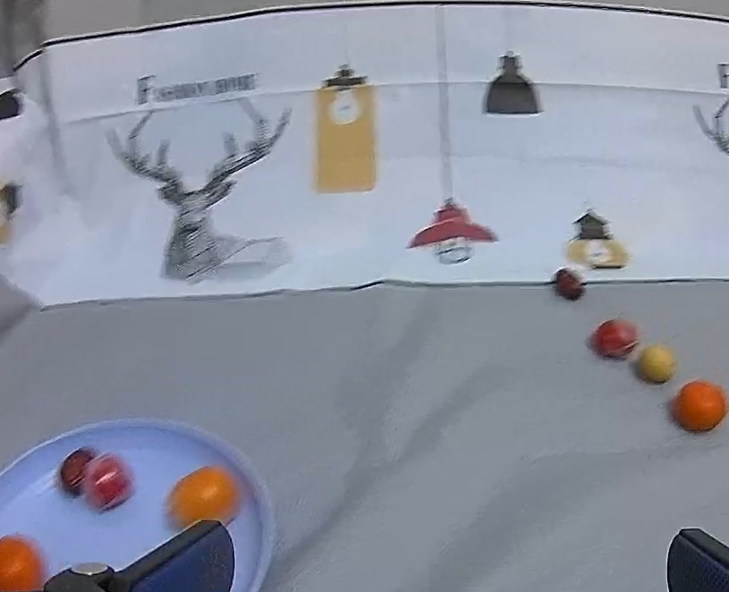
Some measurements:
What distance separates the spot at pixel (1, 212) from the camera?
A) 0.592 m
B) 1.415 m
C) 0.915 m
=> A
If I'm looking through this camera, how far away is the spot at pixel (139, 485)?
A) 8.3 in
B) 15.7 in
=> B
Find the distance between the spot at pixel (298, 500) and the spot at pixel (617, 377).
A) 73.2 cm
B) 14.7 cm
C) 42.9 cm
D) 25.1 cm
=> D
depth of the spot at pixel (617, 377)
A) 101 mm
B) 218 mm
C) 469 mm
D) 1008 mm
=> C
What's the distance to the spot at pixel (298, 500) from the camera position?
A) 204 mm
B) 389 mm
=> B
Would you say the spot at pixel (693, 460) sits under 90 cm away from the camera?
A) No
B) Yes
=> B
